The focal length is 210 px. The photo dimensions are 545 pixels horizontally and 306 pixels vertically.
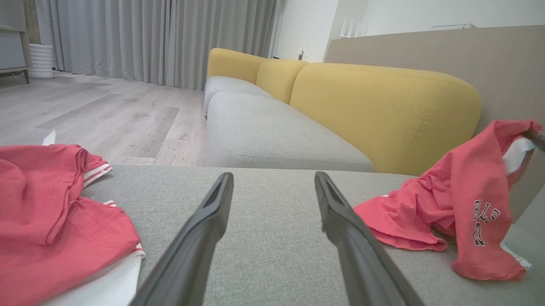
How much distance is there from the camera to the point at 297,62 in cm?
168.9

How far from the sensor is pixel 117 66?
2901mm

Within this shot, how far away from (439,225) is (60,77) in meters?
3.638

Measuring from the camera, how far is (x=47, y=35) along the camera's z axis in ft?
7.889

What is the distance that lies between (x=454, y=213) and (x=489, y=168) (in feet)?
0.273

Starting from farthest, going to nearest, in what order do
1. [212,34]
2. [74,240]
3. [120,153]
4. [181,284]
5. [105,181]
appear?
[212,34], [120,153], [105,181], [74,240], [181,284]

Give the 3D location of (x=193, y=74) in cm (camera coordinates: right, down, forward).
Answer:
(-123.8, -137.1, 322.2)

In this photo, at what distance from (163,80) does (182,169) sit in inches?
134.12

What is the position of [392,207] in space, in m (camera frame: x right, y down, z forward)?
(0.175, 0.067, 0.302)

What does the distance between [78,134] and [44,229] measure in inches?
55.11

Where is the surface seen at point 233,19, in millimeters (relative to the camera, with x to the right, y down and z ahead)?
(-575, -2136, 3055)

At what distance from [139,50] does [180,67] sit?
1.906 ft

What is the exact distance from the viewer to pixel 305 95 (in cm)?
139.8

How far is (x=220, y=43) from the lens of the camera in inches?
123.58

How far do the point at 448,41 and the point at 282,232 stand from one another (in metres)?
1.139

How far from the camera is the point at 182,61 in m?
3.112

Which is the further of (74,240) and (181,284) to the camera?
(74,240)

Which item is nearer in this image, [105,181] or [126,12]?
[105,181]

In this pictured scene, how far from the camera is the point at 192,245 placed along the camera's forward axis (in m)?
0.066

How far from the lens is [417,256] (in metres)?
0.259

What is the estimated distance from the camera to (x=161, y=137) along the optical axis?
1362 mm

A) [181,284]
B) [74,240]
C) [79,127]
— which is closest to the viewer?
[181,284]

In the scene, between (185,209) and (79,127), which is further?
(79,127)
